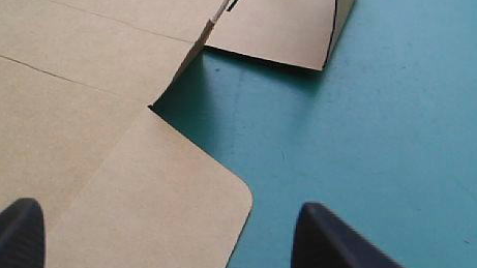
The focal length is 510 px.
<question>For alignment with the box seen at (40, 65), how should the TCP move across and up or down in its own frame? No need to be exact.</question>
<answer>Go 10 centimetres to the left and 5 centimetres down.</answer>
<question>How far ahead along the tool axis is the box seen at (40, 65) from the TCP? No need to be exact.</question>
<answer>Approximately 30 centimetres.</answer>
